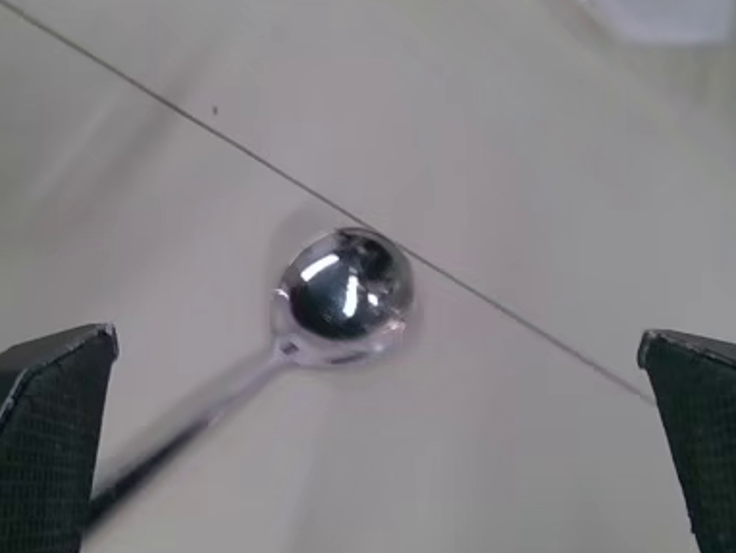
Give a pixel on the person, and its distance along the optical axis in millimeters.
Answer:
I don't see a person.
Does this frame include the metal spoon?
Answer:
yes
